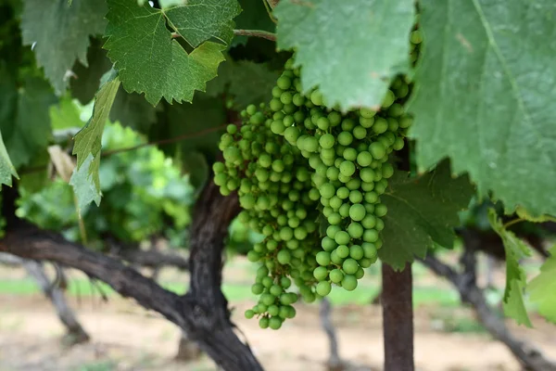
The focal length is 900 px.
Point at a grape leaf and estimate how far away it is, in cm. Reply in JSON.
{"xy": [92, 144], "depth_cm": 60.1}
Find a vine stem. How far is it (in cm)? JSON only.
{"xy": [245, 33], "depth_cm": 62.6}
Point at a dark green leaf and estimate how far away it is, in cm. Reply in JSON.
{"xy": [512, 271], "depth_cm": 75.4}
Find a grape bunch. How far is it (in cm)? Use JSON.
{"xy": [343, 171], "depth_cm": 56.7}
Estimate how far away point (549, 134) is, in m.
0.479
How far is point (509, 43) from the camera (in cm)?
48.4
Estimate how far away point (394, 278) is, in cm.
85.3
